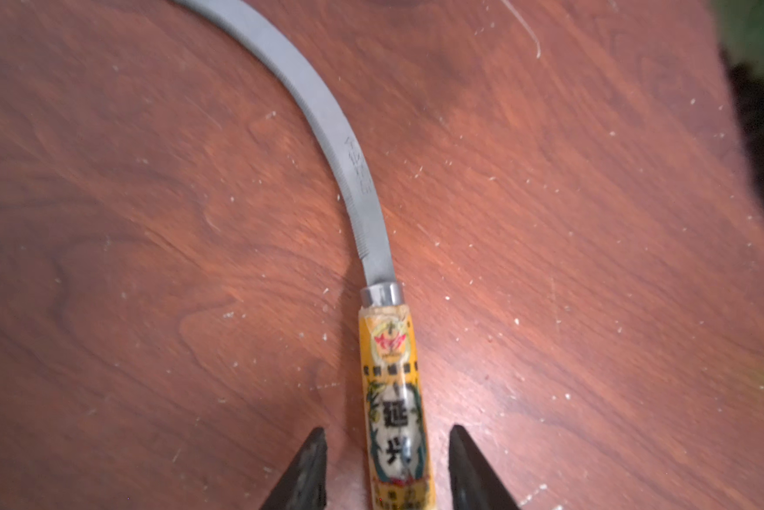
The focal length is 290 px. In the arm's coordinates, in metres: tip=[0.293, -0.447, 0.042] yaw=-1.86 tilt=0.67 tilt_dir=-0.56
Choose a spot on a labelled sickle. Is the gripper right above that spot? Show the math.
Labelled sickle: at (354, 181)
Spot straight below the gripper: (390, 435)
Offset right in the picture ~ -0.012 m
Offset up in the picture ~ 0.087 m
Picture right, in the arm's axes = (cos(yaw), sin(yaw)) = (cos(-1.86), sin(-1.86)) = (-0.285, -0.958)
Picture up, in the arm's axes = (-sin(yaw), cos(yaw)) = (0.958, -0.285)
Move = offset right * picture right + offset up * picture up = -0.012 * (-0.285, -0.958) + 0.087 * (0.958, -0.285) = (0.087, -0.013) m
Target = tip + move = (0.293, -0.447) + (0.087, -0.013) = (0.380, -0.460) m
Length of the move = sqrt(0.087**2 + (-0.013)**2) = 0.088 m
Lined up (within 0.02 m)? 0.088 >= 0.02, so no
